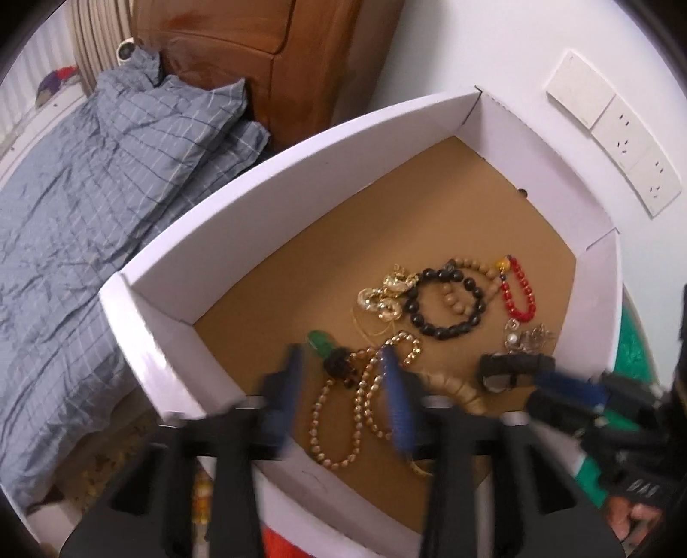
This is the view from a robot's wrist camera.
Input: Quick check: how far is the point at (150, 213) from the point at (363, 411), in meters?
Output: Approximately 0.568 meters.
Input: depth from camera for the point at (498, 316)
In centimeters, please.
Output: Roughly 23.9 centimeters from the viewpoint.
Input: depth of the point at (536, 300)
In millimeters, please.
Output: Its depth is about 258 millimeters.
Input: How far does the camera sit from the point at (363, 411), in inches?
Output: Its depth is about 7.4 inches.
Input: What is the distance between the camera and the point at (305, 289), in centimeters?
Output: Around 21.8 centimeters.
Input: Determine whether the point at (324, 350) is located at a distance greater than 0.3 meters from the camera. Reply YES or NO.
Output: NO
